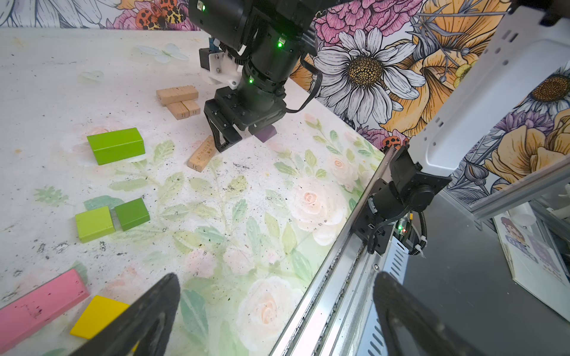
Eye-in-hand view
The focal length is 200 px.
Could you tell me how far apart the spot at (56, 330) and the spot at (490, 20) really are? [centimetres] Round it. Use a full sentence. The spot at (56, 330) and the spot at (490, 20) sit about 86 centimetres from each other.
Tell me which of the spot at (391, 203) and the spot at (187, 237) is more distant from the lens. Use a full sentence. As for the spot at (391, 203) and the spot at (187, 237), the farther away is the spot at (391, 203).
How far does the camera sit from the spot at (175, 60)? [centimetres] Round it. Use a full sentence. The camera is separated from the spot at (175, 60) by 52 centimetres.
